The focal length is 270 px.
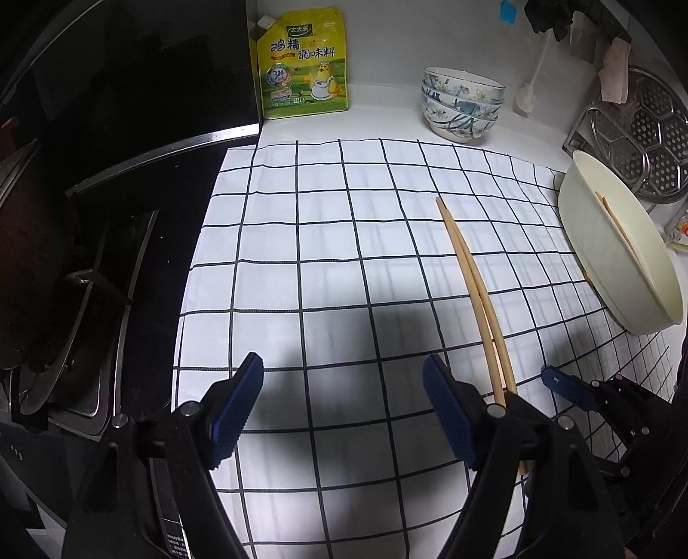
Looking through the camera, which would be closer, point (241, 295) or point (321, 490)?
point (321, 490)

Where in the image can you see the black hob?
(108, 241)

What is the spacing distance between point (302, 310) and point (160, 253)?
0.490 ft

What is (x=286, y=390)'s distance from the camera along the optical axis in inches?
5.91

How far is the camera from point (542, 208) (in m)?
0.26

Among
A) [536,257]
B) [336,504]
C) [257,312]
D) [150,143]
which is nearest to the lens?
[336,504]

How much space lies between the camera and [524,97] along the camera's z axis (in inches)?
12.13

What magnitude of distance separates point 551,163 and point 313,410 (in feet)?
1.82

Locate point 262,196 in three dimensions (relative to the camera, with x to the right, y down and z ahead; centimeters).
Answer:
(-7.3, -8.3, 21.9)

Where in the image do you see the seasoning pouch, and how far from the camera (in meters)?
[305,65], 0.265 meters

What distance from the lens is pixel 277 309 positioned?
0.17 meters

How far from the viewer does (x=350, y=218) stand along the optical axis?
21.8cm

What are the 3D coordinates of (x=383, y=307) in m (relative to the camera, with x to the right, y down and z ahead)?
(0.028, 0.013, 0.182)

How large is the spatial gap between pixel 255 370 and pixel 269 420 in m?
0.06

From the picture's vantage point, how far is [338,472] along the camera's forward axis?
127 millimetres

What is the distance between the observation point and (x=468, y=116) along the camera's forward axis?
0.25 metres

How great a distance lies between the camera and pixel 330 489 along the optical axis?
0.12 m

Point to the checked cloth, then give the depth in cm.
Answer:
(327, 241), 20.5 cm

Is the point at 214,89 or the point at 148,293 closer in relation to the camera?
the point at 148,293

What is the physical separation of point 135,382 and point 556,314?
360 mm
